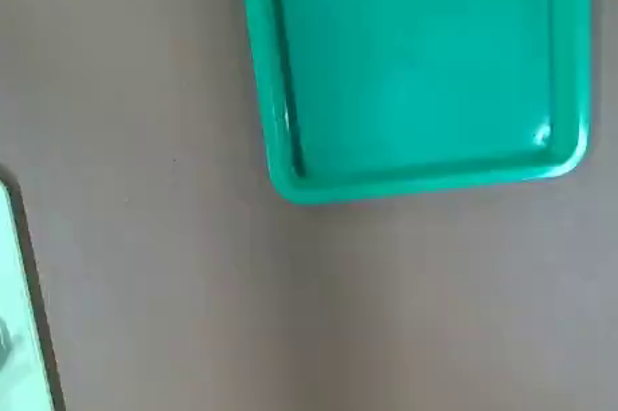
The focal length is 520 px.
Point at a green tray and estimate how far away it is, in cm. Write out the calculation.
Location: (422, 57)
Endpoints: (254, 67), (590, 67)
Apparent size = 590 - 254 = 336 px
Real size ≈ 33.8 cm
Distance = focal length × real size / apparent size = 520 × 33.8 / 336 = 52.3 cm
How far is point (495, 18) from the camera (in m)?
0.53
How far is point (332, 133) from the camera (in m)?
0.56
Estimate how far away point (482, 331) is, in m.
0.61
